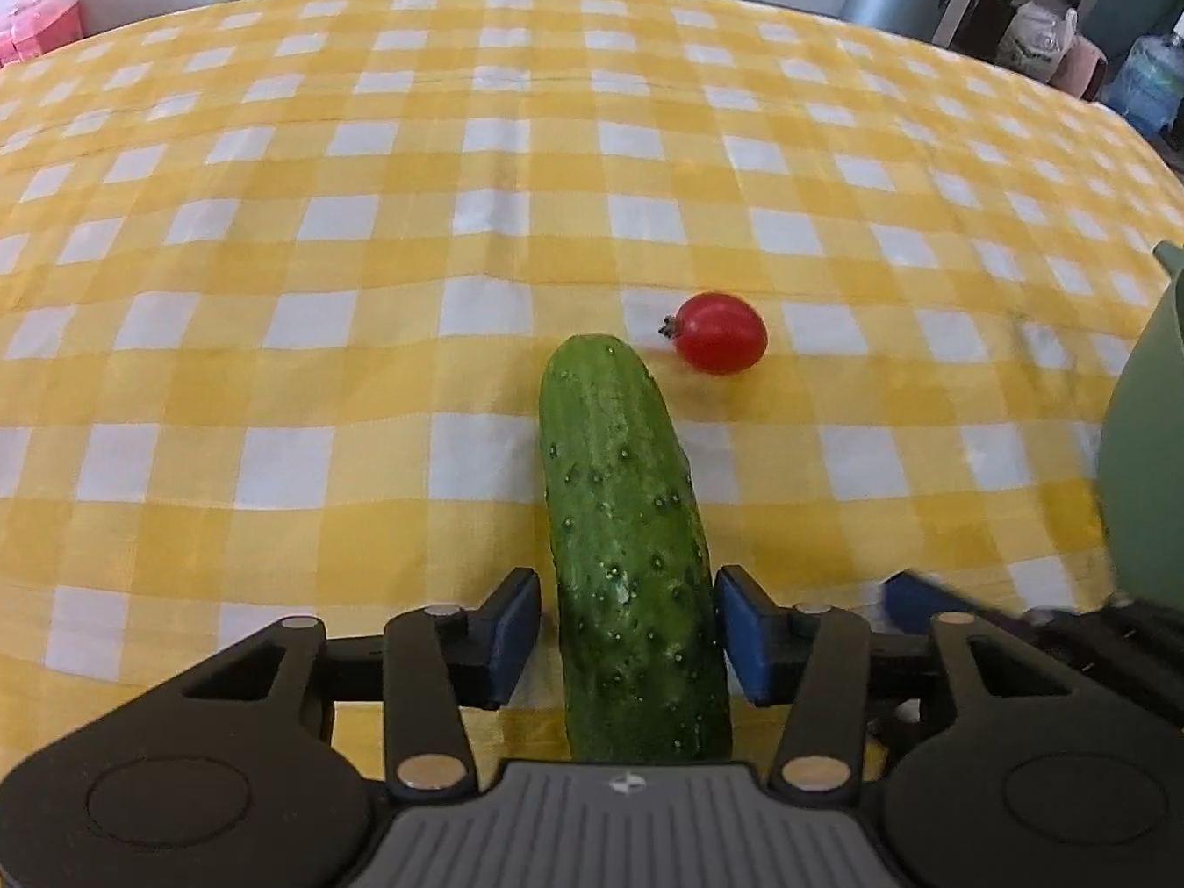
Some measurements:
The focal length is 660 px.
In the real world, how wide is the small red fruit seen at column 718, row 333? Say it as you would aloud. Thirty millimetres.
Next: the cucumber or the small red fruit seen at column 718, row 333, which is closer to the camera? The cucumber.
